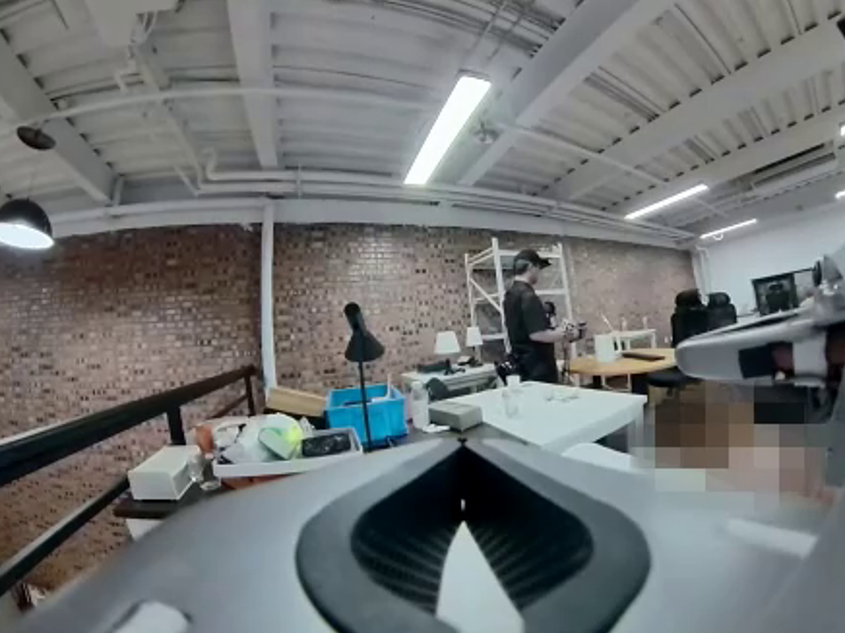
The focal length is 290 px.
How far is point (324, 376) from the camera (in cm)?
260.6
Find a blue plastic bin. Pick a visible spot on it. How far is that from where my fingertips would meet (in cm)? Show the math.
Where the fingertips would meet: at (474, 432), depth ≈ 11.0 cm
Blue plastic bin: at (388, 413), depth ≈ 104.0 cm
Ahead = object depth − fingertip depth = 104.0 − 11.0 = 93.0 cm
Right of the fingertips ≈ -25.2 cm
Down from the fingertips ≈ 38.2 cm
Distance = √(ahead² + right² + down²) = √(93.0² + (-25.2)² + 38.2²) = 103.6 cm
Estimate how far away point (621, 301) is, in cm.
446.5
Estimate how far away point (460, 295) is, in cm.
334.2
